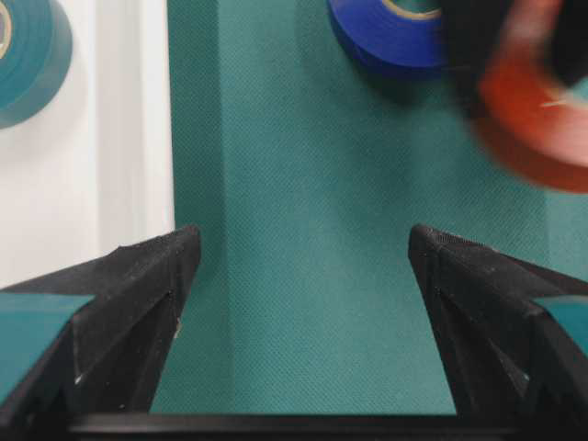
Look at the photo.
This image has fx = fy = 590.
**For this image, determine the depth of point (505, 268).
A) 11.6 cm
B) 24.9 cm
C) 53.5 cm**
A) 11.6 cm

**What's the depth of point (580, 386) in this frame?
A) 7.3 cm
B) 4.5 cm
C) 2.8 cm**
A) 7.3 cm

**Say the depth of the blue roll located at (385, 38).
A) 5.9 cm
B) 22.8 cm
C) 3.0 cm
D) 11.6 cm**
B) 22.8 cm

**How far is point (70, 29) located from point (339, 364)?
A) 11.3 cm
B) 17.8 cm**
B) 17.8 cm

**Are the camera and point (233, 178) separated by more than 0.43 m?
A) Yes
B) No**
B) No

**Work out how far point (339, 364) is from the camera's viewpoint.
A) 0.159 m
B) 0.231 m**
B) 0.231 m

